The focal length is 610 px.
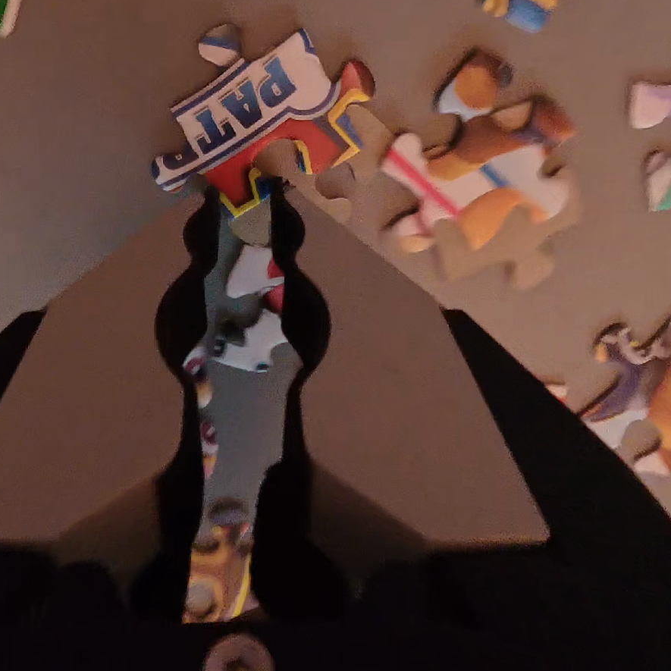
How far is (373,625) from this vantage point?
0.060m

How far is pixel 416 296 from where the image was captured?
0.331ft

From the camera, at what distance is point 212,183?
14.8cm

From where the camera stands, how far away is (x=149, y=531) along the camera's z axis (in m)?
0.072

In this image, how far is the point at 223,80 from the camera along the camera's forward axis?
14.1 cm

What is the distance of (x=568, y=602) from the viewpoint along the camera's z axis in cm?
6.7

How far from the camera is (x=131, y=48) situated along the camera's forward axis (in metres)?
0.135

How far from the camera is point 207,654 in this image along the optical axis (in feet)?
0.176

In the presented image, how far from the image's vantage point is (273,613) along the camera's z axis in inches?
7.45
